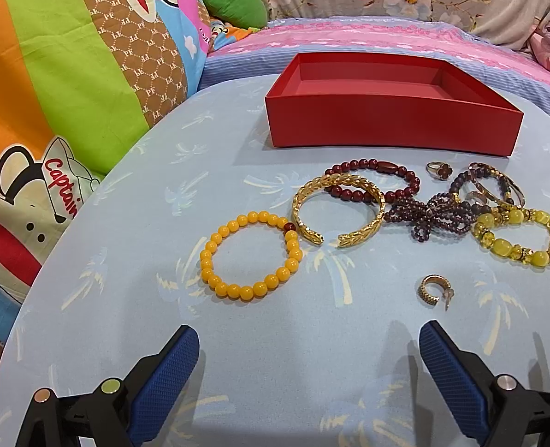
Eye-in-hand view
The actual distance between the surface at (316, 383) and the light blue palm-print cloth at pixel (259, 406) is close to 2.7 centimetres.
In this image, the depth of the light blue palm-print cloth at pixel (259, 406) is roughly 10.4 centimetres.
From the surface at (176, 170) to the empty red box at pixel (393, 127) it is 20.0 centimetres.
